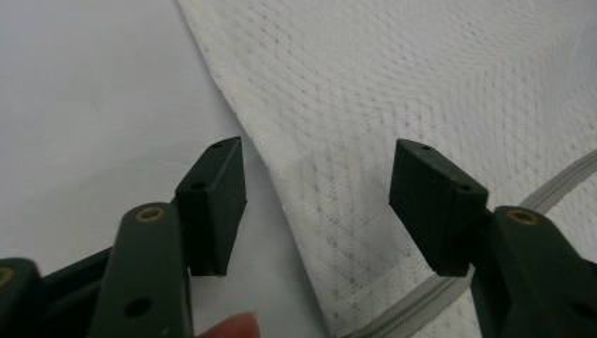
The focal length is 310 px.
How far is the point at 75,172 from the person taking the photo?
104mm

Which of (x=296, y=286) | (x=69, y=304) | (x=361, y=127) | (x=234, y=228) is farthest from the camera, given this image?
(x=361, y=127)

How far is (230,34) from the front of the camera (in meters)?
0.136

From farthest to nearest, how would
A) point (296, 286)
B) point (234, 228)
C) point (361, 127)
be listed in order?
point (361, 127) → point (296, 286) → point (234, 228)

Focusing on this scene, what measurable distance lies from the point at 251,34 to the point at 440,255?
0.118m

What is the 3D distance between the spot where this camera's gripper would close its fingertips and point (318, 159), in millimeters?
21

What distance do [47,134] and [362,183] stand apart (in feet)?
0.392

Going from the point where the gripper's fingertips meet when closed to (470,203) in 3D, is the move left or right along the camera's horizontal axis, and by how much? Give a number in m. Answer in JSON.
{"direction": "right", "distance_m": 0.039}

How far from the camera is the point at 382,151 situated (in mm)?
139

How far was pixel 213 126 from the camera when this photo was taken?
0.401 ft

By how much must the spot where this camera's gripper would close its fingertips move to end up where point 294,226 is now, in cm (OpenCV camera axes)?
(-0.6, 2.7, 1.2)

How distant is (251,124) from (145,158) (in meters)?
0.042

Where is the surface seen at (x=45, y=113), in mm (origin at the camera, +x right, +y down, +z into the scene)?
(-89, -20, 107)

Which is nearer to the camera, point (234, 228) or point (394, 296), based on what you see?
point (234, 228)

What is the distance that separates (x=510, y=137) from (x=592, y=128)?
65 mm

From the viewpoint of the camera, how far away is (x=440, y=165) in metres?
0.086

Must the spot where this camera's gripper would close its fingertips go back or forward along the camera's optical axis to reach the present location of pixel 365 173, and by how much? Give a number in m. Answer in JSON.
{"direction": "forward", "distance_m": 0.026}

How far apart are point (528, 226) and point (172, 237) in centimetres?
8.1

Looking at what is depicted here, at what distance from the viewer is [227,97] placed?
0.128m

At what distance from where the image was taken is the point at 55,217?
0.099m

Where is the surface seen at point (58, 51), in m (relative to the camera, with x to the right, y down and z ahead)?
(-0.090, -0.044, 0.114)

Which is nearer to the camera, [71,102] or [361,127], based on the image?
[71,102]

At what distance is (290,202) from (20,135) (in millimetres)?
96

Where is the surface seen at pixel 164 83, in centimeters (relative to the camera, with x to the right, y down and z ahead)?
(-5.3, -3.4, 12.1)

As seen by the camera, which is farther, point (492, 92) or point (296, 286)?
point (492, 92)

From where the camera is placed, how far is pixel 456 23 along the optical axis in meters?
0.181

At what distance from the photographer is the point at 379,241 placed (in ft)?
0.416
